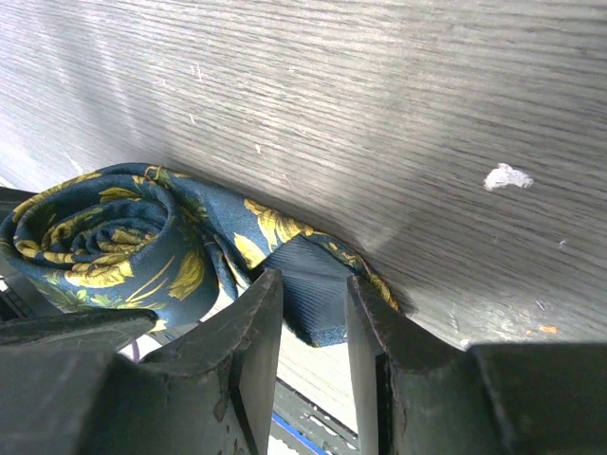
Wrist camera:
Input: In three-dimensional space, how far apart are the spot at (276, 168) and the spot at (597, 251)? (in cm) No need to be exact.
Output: Measured in 3D, the distance from the spot at (276, 168) to the spot at (597, 251) is 10 centimetres.
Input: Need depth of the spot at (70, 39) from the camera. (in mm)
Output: The z-distance from the camera to the spot at (70, 39) is 187 millimetres.
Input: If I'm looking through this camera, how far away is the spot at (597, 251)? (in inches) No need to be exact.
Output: In camera coordinates, the spot at (597, 251) has a depth of 3 inches.
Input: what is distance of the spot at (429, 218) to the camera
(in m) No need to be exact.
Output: Relative to the camera, the spot at (429, 218) sits at a depth of 0.11 metres.
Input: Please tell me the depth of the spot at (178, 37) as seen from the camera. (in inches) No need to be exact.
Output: Looking through the camera, the spot at (178, 37) is about 5 inches away.
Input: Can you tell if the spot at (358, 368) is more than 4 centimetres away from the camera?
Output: yes
